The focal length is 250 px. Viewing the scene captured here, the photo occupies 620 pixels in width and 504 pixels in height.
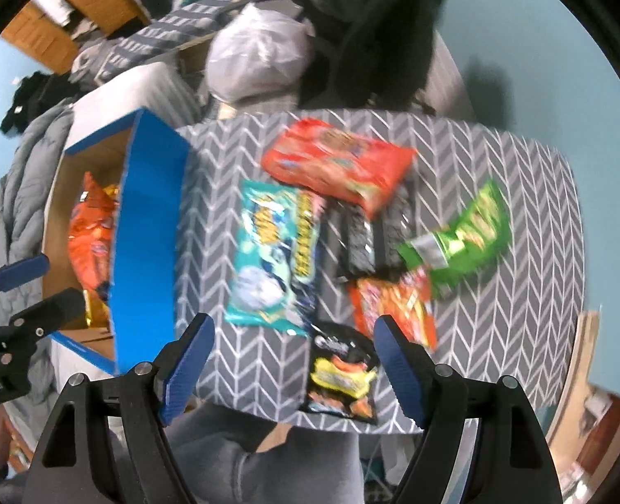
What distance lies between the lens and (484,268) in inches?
9.39

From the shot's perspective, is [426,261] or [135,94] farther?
[135,94]

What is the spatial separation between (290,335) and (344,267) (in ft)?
0.310

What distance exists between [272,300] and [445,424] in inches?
8.57

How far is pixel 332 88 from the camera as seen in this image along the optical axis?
1.737ft

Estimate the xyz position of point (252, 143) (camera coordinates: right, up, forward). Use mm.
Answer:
(-72, 139, 298)

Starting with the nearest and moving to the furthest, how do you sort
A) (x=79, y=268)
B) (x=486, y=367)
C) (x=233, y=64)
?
(x=79, y=268) → (x=486, y=367) → (x=233, y=64)

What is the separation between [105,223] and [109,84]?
124.9 cm

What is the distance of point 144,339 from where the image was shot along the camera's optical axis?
22.3 centimetres

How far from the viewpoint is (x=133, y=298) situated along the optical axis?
0.691 feet

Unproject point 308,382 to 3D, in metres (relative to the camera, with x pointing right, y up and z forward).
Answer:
(0.000, -0.128, 0.227)

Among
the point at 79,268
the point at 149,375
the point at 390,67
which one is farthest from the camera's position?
the point at 390,67

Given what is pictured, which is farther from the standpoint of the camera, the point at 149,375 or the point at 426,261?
the point at 426,261

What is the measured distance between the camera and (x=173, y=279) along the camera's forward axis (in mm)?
288

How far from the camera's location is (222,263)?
28.4 cm

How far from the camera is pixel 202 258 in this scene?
289mm

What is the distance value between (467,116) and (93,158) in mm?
912

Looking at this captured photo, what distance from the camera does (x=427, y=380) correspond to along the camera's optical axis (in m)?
0.067

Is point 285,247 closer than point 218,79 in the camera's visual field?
Yes

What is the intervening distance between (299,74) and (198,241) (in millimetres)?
465

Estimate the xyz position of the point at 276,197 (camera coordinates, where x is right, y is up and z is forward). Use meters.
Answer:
(-0.035, 0.057, 0.263)

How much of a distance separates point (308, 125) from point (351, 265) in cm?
15.8

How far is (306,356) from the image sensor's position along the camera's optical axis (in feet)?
0.848
